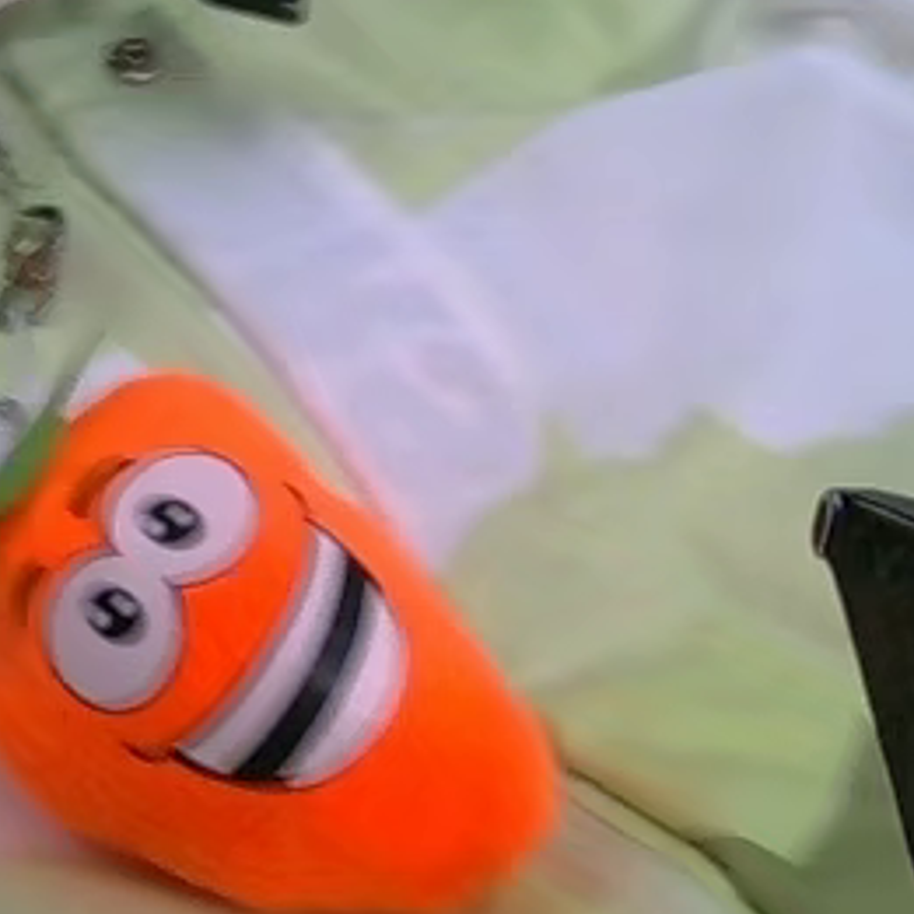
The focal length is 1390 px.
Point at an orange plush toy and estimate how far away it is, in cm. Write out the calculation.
Position in the image: (211, 667)
Endpoints: (2, 479), (477, 899)
Size in pixels = √((477 − 2)² + (899 − 479)²) = 634 px
True size ≈ 8.4 cm
Distance from the camera = focal length × true size ÷ size in pixels = 1390 × 8.4 ÷ 634 = 18.4 cm
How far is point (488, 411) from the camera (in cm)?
28.4
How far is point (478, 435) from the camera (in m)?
0.279
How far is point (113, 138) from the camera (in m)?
0.339
